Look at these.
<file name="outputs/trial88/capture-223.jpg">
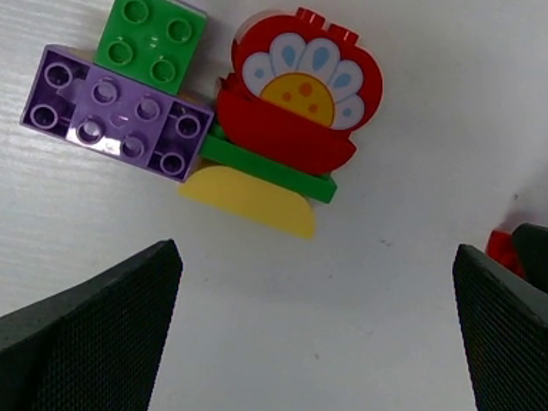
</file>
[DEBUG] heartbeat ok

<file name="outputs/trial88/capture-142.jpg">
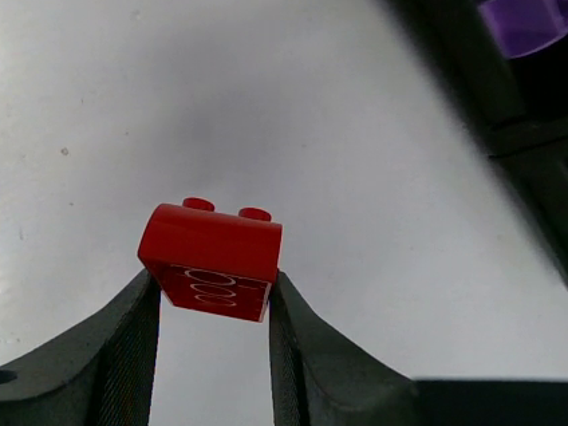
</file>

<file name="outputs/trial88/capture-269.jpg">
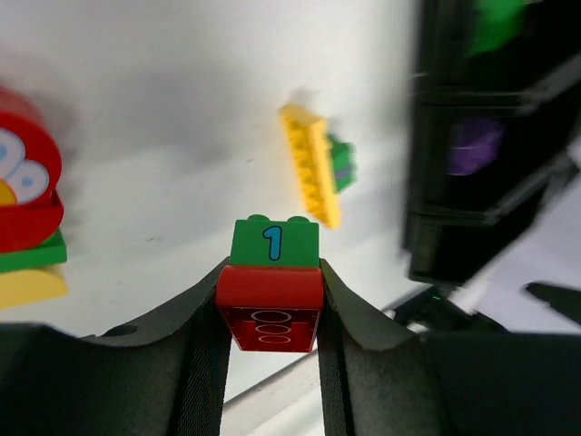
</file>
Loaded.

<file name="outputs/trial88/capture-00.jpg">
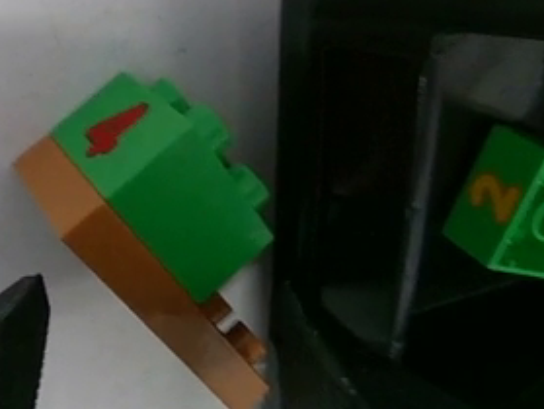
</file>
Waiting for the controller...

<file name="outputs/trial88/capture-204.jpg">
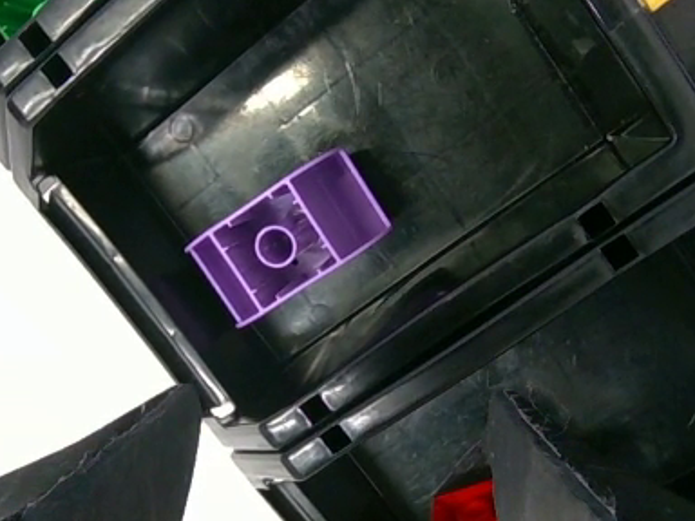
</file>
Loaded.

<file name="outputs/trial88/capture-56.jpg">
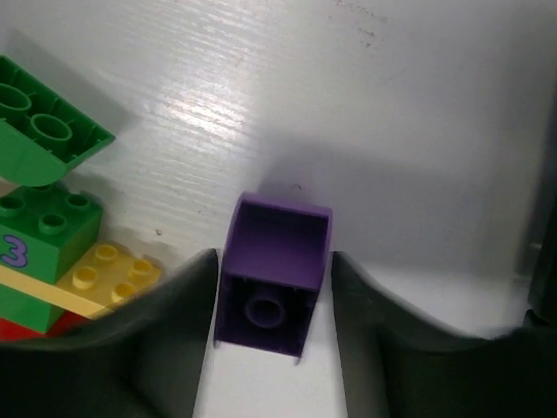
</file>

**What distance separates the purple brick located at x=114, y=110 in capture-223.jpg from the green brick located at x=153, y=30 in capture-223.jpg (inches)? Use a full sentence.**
The distance of the purple brick located at x=114, y=110 in capture-223.jpg from the green brick located at x=153, y=30 in capture-223.jpg is about 1.3 in.

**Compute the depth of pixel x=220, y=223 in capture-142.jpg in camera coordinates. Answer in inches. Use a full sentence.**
Relative to the camera, pixel x=220, y=223 in capture-142.jpg sits at a depth of 4.9 in.

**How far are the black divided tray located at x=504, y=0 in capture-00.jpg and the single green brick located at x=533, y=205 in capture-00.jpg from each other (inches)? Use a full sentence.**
Measured in 3D, the distance from the black divided tray located at x=504, y=0 in capture-00.jpg to the single green brick located at x=533, y=205 in capture-00.jpg is 3.5 in.

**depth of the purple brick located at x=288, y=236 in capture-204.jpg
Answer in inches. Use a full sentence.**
The camera sees the purple brick located at x=288, y=236 in capture-204.jpg at a depth of 8.8 in.

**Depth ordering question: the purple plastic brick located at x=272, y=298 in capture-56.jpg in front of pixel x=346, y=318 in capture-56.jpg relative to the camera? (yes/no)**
No

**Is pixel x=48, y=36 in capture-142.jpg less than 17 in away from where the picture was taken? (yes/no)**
Yes

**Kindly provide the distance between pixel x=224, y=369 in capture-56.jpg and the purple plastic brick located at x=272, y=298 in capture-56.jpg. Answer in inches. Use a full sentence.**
distance from pixel x=224, y=369 in capture-56.jpg to the purple plastic brick located at x=272, y=298 in capture-56.jpg is roughly 3.7 in

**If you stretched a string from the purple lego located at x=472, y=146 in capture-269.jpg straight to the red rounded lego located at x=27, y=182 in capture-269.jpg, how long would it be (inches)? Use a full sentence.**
distance from the purple lego located at x=472, y=146 in capture-269.jpg to the red rounded lego located at x=27, y=182 in capture-269.jpg is roughly 12.7 in

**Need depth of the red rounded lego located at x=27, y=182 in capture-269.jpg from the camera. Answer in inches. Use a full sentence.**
The camera sees the red rounded lego located at x=27, y=182 in capture-269.jpg at a depth of 5.2 in.

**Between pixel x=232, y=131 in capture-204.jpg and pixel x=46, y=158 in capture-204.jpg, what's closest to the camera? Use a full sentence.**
Of pixel x=46, y=158 in capture-204.jpg and pixel x=232, y=131 in capture-204.jpg, the one nearer the lens is pixel x=46, y=158 in capture-204.jpg.

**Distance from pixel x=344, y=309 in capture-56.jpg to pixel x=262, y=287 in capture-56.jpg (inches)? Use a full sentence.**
The 3D distance between pixel x=262, y=287 in capture-56.jpg and pixel x=344, y=309 in capture-56.jpg comes to 1.6 in.

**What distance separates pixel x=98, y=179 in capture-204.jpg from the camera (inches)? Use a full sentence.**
The distance between the lens and pixel x=98, y=179 in capture-204.jpg is 9.7 in.

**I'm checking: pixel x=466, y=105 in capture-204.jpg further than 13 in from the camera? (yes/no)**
No

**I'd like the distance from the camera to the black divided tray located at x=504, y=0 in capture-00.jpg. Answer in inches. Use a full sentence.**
The black divided tray located at x=504, y=0 in capture-00.jpg lies at roughly 4.5 in from the camera.

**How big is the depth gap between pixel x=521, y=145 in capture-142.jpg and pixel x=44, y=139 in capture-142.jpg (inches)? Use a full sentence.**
How much farther pixel x=521, y=145 in capture-142.jpg is than pixel x=44, y=139 in capture-142.jpg from the camera: 1.8 in.

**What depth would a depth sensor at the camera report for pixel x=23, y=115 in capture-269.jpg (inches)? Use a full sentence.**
The picture puts pixel x=23, y=115 in capture-269.jpg at a depth of 4.8 in.

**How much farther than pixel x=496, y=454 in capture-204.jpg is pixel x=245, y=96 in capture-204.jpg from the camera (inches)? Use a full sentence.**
From the viewpoint, pixel x=245, y=96 in capture-204.jpg is farther than pixel x=496, y=454 in capture-204.jpg by approximately 4.9 in.

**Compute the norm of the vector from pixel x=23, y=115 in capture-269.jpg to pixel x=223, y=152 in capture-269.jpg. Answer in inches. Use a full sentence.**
A string stretched from pixel x=23, y=115 in capture-269.jpg to pixel x=223, y=152 in capture-269.jpg would measure 4.2 in.

